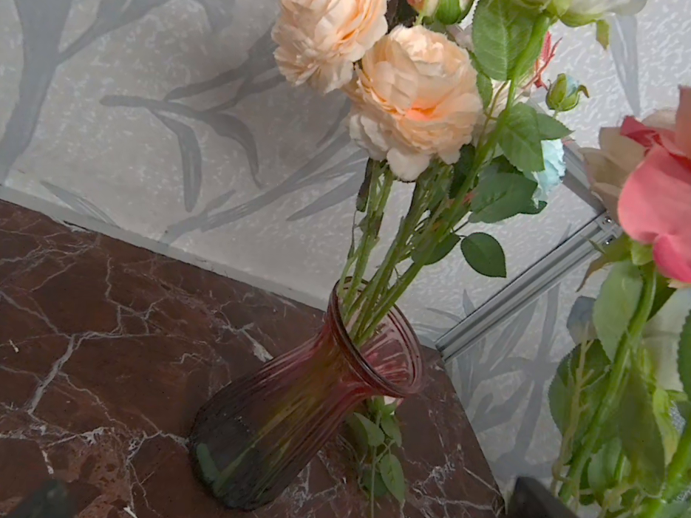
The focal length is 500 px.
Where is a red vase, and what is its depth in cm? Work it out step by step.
Location: (273, 417)
Edge pixels: (196, 474), (405, 319)
Span in pixels = √((405 - 196)² + (474 - 319)²) = 260 px
Physical span ≈ 22.7 cm
Distance from the camera = focal length · physical span / span in pixels = 500 · 22.7 / 260 = 43.7 cm
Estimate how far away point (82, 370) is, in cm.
45.0
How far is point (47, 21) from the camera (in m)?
0.45
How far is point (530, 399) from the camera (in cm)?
85.0
